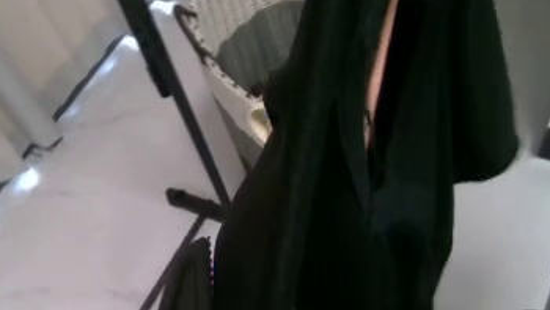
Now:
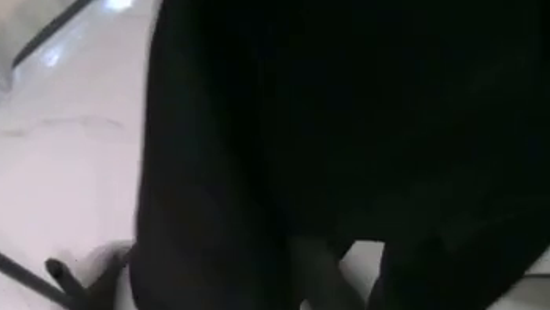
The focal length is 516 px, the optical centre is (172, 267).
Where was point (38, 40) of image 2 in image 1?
out of view
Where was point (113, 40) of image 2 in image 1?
[28, 217]
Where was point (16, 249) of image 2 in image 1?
out of view
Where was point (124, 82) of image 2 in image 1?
[45, 251]
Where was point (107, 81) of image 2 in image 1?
[30, 253]
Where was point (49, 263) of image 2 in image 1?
out of view
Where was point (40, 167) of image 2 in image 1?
out of view
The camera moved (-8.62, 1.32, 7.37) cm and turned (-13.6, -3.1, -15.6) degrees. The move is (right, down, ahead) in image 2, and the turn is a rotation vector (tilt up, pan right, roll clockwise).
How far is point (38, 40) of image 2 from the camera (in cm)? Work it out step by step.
Same point in image 1: out of view, so can't triangulate
Depth by eye ≈ 143.3 cm
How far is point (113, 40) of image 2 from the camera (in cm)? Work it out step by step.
Same point in image 1: (28, 217)
Lens distortion: small
Corrected for the turn = (28, 217) rotated by (13.6, 3.1, 15.6) degrees = (86, 55)
Shift in x = 86 − 113 = -27 px
Pixels from centre = 86 − 172 = -86 px
Depth = (focal length × move right − pixels from centre × move ahead) / shift = (516 × (-8.62) − (-86) × 7.37) / (-27) = (-4447.92 − (-633.82)) / (-27) = -3814.1 / (-27) = 141.3 cm
